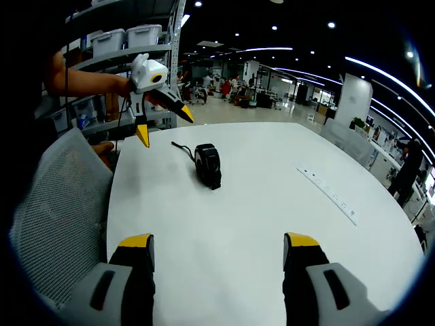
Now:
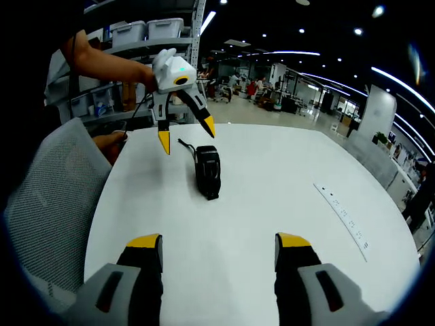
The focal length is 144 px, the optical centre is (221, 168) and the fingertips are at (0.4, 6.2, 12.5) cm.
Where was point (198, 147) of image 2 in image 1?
[198, 145]
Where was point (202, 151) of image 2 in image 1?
[203, 148]
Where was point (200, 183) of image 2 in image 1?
[204, 175]
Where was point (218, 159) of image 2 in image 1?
[217, 154]
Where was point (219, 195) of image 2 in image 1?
[221, 184]
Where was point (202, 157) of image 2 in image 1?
[204, 153]
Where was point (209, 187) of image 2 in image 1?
[212, 178]
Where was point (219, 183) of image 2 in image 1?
[219, 173]
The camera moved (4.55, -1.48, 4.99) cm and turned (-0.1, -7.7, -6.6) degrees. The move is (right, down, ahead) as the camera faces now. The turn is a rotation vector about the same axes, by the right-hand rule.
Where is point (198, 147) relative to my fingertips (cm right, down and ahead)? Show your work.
Match in image 1: (198, 145)
Lens distortion: small
Corrected for the turn = (198, 145) rotated by (0.1, 7.7, 6.6) degrees = (220, 144)
Shift in x = 220 − 198 = 22 px
Pixels from centre = 220 − 221 = -1 px
Depth = (focal length × move right − pixels from centre × move ahead) ÷ shift = (144 × 4.55 − (-1) × 4.99) ÷ 22 = (655.2 − (-4.99)) ÷ 22 = 660.19 ÷ 22 = 30.0 cm
Right of the camera ≈ -4.8 cm
Down from the camera ≈ -4.6 cm
Offset = (right, down, depth) − fingertips = (-4.8, -4.6, 30.0) − (0.4, 6.2, 12.5) = (-5.2, -10.8, 17.5) cm
Is that point where the fingertips would close? no
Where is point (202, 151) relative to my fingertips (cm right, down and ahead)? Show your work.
Match in image 1: (203, 148)
Lens distortion: small
Corrected for the turn = (203, 148) rotated by (0.1, 7.7, 6.6) degrees = (225, 147)
Shift in x = 225 − 202 = 23 px
Pixels from centre = 225 − 221 = 4 px
Depth = (focal length × move right − pixels from centre × move ahead) ÷ shift = (144 × 4.55 − 4 × 4.99) ÷ 23 = (655.2 − 19.96) ÷ 23 = 635.24 ÷ 23 = 27.6 cm
Right of the camera = (x − centre x) × depth ÷ focal length = (202 − 221) × 27.6 ÷ 144 = -3.6 cm
Down from the camera = (y − centre y) × depth ÷ focal length = (151 − 168) × 27.6 ÷ 144 = -3.3 cm
Offset = (right, down, depth) − fingertips = (-3.6, -3.3, 27.6) − (0.4, 6.2, 12.5) = (-4.0, -9.5, 15.1) cm
Is that point where the fingertips would close? no
